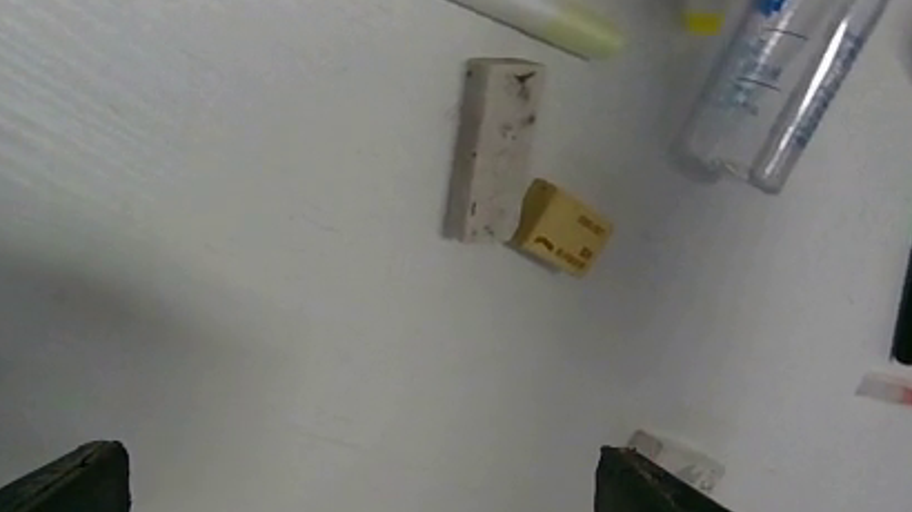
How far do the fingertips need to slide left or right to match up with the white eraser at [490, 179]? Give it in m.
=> I'd say 0.035 metres to the right.
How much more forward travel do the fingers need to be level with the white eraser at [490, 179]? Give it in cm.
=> Approximately 12.7 centimetres.
